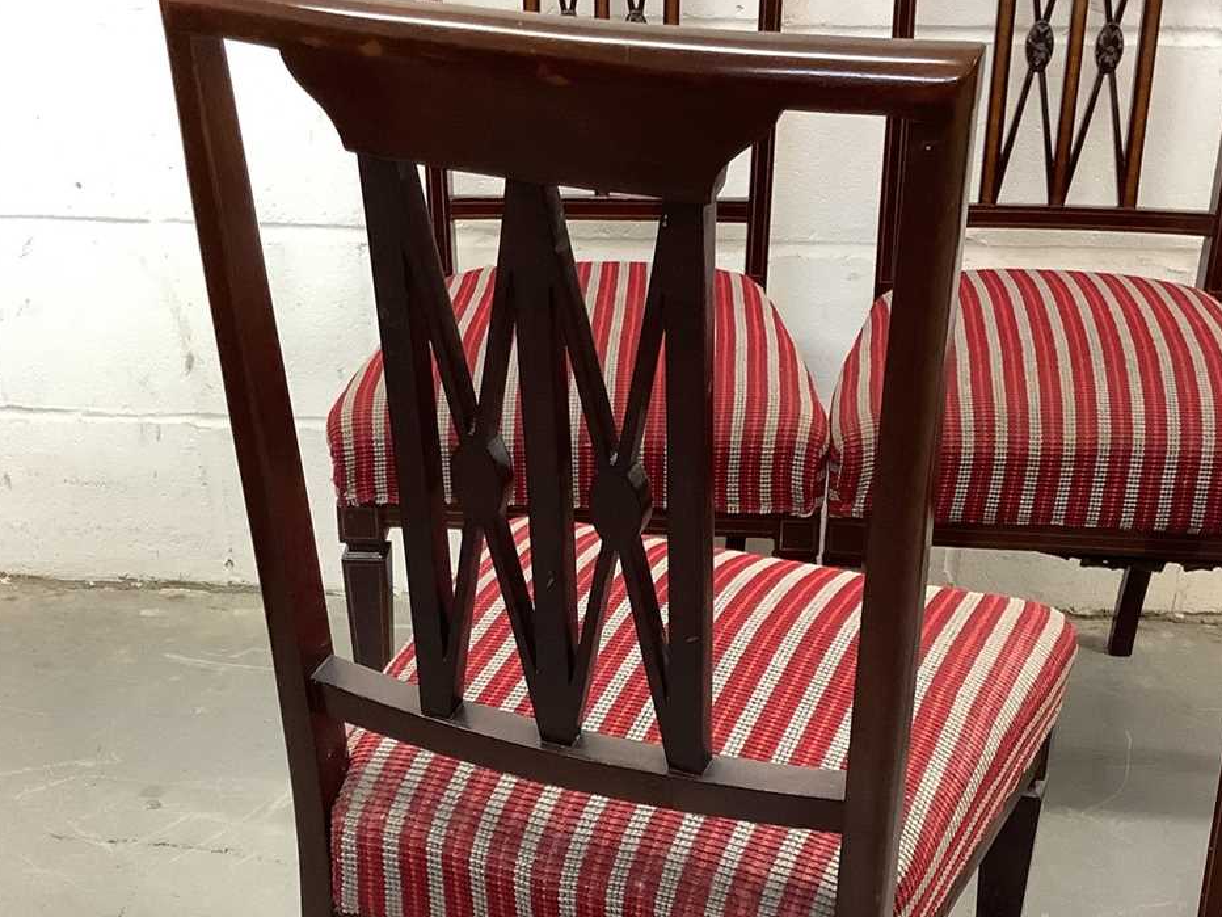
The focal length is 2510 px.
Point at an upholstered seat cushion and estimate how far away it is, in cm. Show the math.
Position in the image: (692, 865)
Endpoints: (338, 895), (1058, 699)
Span in pixels = √((1058 − 338)² + (895 − 699)²) = 746 px
True span ≈ 46.5 cm
Distance from the camera = focal length × true span ÷ span in pixels = 2510 × 46.5 ÷ 746 = 156.5 cm
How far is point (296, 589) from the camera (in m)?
1.514
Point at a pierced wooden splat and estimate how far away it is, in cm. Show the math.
Position in the image: (555, 497)
Endpoints: (413, 167), (679, 769)
Span in pixels = √((679 − 413)² + (769 − 167)²) = 658 px
True span ≈ 36.1 cm
Distance from the camera = focal length × true span ÷ span in pixels = 2510 × 36.1 ÷ 658 = 137.7 cm
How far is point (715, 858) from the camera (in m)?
1.501
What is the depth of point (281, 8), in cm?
128.2
